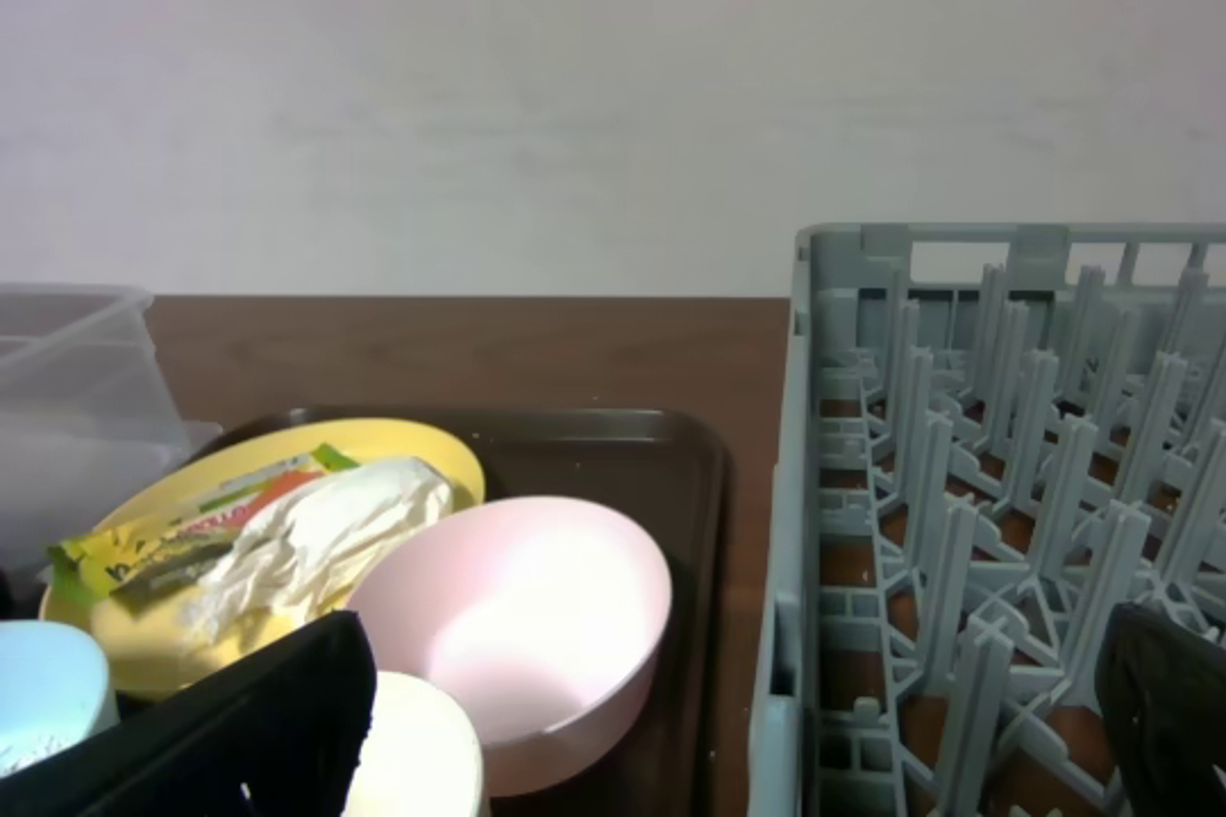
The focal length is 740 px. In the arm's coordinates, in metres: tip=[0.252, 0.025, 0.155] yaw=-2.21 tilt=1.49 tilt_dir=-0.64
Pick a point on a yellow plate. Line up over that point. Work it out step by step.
Yellow plate: pixel (160, 666)
Where the gripper would land: below the picture
Error right in the picture ≈ -0.234 m
Error up in the picture ≈ 0.137 m
Picture right, in the arm's axes = (cos(yaw), sin(yaw)) = (cos(-2.21), sin(-2.21)) = (-0.597, -0.803)
Picture up, in the arm's axes = (-sin(yaw), cos(yaw)) = (0.803, -0.597)
Move = error right × picture right + error up × picture up = -0.234 × (-0.597, -0.803) + 0.137 × (0.803, -0.597) = (0.250, 0.106) m
New position = tip + move = (0.252, 0.025) + (0.250, 0.106) = (0.502, 0.131) m
Length of the move = √(0.250² + 0.106²) = 0.272 m
Lined up already (within 0.02 m)? 0.272 ≥ 0.02, so no
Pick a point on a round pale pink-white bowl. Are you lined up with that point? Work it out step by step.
Round pale pink-white bowl: pixel (511, 609)
Where the gripper would land: below the picture
Error right in the picture ≈ -0.093 m
Error up in the picture ≈ 0.155 m
Picture right, in the arm's axes = (cos(yaw), sin(yaw)) = (cos(-2.21), sin(-2.21)) = (-0.597, -0.803)
Picture up, in the arm's axes = (-sin(yaw), cos(yaw)) = (0.803, -0.597)
Move = error right × picture right + error up × picture up = -0.093 × (-0.597, -0.803) + 0.155 × (0.803, -0.597) = (0.180, -0.018) m
New position = tip + move = (0.252, 0.025) + (0.180, -0.018) = (0.432, 0.007) m
Length of the move = √(0.180² + (-0.018)²) = 0.181 m
Lined up (within 0.02 m)? 0.181 ≥ 0.02, so no
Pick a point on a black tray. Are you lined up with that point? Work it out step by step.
Black tray: pixel (639, 461)
Where the gripper would land: below the picture
Error right in the picture ≈ -0.055 m
Error up in the picture ≈ 0.278 m
Picture right, in the arm's axes = (cos(yaw), sin(yaw)) = (cos(-2.21), sin(-2.21)) = (-0.597, -0.803)
Picture up, in the arm's axes = (-sin(yaw), cos(yaw)) = (0.803, -0.597)
Move = error right × picture right + error up × picture up = -0.055 × (-0.597, -0.803) + 0.278 × (0.803, -0.597) = (0.256, -0.122) m
New position = tip + move = (0.252, 0.025) + (0.256, -0.122) = (0.508, -0.097) m
Length of the move = √(0.256² + (-0.122)²) = 0.284 m
Lined up (within 0.02 m)? 0.284 ≥ 0.02, so no
